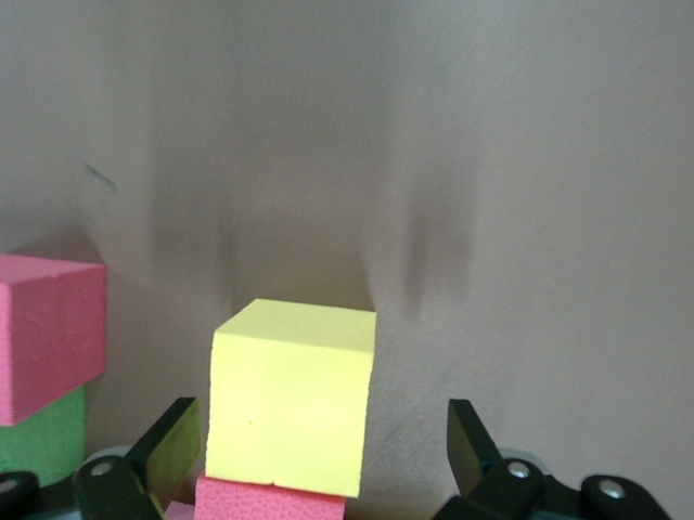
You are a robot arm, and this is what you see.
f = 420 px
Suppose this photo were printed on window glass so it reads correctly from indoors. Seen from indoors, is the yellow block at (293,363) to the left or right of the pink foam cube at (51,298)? right
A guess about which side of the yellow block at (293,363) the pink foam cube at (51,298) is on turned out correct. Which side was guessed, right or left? left
